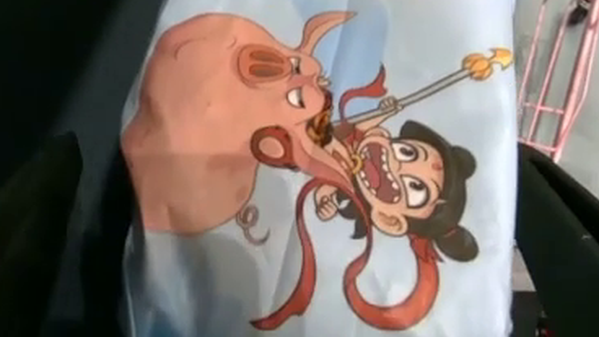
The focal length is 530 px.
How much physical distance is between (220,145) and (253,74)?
0.63 inches

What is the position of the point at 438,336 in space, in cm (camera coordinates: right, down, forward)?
(2.1, 2.5, 8.3)

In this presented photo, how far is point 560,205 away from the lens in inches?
4.11

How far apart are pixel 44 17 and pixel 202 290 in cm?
20.7

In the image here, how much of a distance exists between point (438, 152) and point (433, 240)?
0.016m

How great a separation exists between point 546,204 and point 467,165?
0.072 feet

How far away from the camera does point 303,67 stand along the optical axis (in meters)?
0.102

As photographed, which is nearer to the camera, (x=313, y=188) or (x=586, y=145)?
(x=313, y=188)

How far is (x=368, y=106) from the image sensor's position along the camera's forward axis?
0.099m

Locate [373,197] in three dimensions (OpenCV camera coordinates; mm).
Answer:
(12, 5, 91)

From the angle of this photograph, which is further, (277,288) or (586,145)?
(586,145)

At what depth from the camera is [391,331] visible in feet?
0.271

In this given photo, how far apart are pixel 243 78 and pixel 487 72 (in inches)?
1.77

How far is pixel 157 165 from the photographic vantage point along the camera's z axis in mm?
93

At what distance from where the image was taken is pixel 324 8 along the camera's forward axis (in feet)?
0.356

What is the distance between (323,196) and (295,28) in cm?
3.6

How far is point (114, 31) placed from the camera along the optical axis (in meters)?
0.244

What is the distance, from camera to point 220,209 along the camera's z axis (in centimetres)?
9.0

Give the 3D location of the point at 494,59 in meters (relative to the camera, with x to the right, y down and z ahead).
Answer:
(0.036, -0.020, 0.104)

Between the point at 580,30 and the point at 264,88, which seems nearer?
the point at 264,88

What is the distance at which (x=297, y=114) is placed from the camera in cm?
9.7
